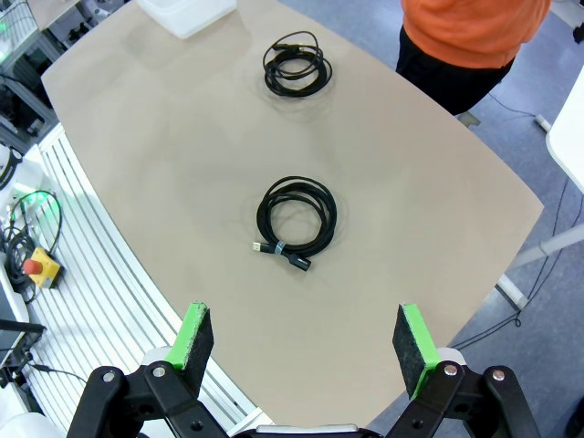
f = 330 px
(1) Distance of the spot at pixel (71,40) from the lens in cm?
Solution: Around 191.8 centimetres.
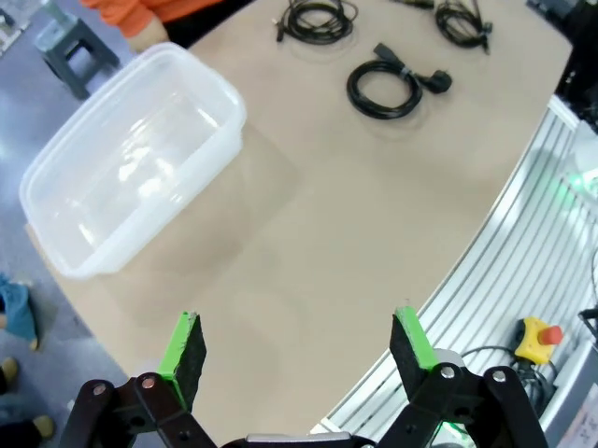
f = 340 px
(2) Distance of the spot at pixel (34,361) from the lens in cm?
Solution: Around 125.3 centimetres.
